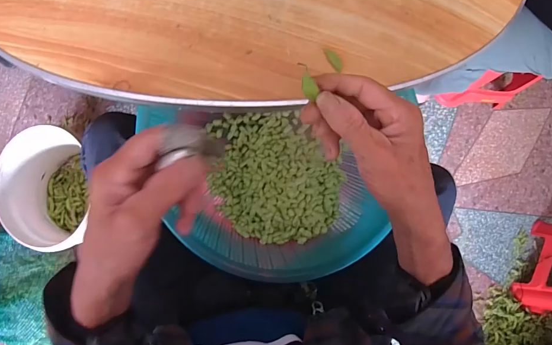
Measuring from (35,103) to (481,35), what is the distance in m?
1.25

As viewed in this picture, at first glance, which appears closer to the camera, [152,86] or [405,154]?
[405,154]

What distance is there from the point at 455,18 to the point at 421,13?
0.06 m

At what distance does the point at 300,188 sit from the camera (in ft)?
1.94

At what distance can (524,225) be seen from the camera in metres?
1.25

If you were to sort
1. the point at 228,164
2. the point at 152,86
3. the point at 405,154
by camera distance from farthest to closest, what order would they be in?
the point at 228,164 > the point at 152,86 > the point at 405,154

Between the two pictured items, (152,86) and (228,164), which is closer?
(152,86)

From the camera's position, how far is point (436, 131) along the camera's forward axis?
1.21 meters

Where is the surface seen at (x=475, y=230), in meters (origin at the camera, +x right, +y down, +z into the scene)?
(0.746, 0.218, 1.202)

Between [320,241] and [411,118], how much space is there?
0.36 meters

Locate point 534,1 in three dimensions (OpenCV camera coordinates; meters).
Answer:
(0.591, -0.389, 0.605)

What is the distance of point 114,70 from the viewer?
33.6 centimetres

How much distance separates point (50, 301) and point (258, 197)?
0.38 meters

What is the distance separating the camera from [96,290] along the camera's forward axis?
243 millimetres

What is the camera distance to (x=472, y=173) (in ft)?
4.02

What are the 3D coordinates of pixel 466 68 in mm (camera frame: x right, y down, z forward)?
(439, -241, 734)

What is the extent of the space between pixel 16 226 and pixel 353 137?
841mm

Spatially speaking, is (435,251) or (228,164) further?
(228,164)

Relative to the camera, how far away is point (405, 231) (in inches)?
11.73

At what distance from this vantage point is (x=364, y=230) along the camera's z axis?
1.882ft

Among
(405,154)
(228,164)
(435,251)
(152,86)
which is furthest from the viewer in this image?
(228,164)

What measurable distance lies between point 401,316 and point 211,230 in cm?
32.7

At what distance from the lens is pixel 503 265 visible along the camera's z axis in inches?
47.58
